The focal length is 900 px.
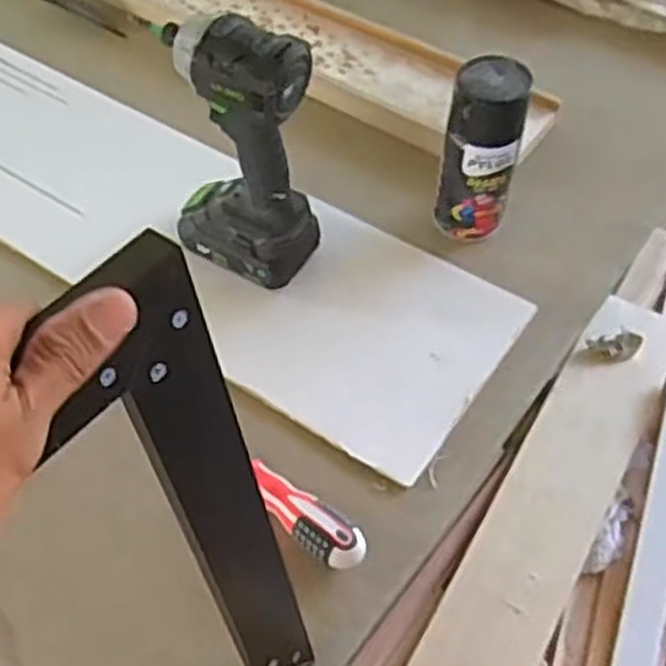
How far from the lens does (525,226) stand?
847 mm

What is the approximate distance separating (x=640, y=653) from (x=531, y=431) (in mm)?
370

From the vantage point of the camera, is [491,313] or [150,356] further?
[491,313]

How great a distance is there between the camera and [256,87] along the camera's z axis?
2.132 ft

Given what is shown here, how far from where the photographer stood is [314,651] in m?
0.627

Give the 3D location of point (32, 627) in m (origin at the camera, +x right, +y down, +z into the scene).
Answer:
(-0.215, 0.211, 0.621)

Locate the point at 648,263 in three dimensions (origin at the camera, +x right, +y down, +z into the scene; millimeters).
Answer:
(592, -132, 1766)

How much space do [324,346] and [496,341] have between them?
0.145 meters

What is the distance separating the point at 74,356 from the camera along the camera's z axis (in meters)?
0.305

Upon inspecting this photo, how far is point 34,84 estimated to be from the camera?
94.8 cm

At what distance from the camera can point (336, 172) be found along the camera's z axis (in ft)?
3.075

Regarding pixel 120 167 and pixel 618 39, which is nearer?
pixel 120 167

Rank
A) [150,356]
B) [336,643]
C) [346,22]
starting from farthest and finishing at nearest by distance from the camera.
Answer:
[346,22] > [336,643] > [150,356]

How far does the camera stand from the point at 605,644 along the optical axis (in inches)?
53.89

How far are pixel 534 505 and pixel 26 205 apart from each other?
956mm

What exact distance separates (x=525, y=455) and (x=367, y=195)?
2.416ft

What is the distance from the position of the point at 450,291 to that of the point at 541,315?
3.28 inches

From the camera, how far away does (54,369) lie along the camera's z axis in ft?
0.982

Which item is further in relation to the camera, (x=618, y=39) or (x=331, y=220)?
(x=618, y=39)

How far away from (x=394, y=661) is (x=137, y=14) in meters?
0.937

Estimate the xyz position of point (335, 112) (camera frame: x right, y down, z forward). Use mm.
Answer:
(2, -234, 959)

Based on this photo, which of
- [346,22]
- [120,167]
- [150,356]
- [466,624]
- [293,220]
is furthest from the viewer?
[466,624]

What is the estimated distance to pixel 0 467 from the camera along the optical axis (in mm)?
273
